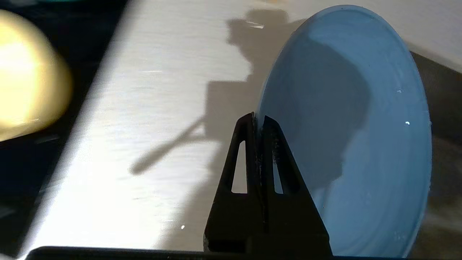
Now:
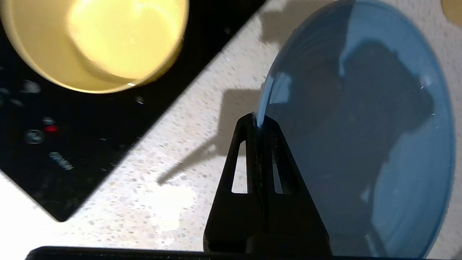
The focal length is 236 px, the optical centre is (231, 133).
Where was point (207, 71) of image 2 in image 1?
[90, 104]
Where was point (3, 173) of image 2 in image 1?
out of view
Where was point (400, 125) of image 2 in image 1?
[252, 91]
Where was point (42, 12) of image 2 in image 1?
out of view
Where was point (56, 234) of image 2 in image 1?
out of view
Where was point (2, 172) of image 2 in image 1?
out of view
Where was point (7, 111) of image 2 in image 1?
out of view
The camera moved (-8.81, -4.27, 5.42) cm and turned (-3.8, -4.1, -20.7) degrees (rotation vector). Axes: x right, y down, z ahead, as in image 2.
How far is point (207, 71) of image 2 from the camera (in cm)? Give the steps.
Match in image 1: (90, 104)
Lens distortion: small
Corrected for the turn = (90, 104) rotated by (3.8, 4.1, 20.7) degrees = (131, 45)
Disparity in x = 131 − 207 = -76 px
Pixels from centre = 131 − 231 = -100 px
Depth = (focal length × move right − pixels from centre × move ahead) / disparity = (236 × (-8.81) − (-100) × 5.42) / (-76) = (-2079.16 − (-542)) / (-76) = -1537.16 / (-76) = 20.2 cm
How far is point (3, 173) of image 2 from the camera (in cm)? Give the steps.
Match in image 1: out of view, so can't triangulate
Depth ≈ 20.7 cm
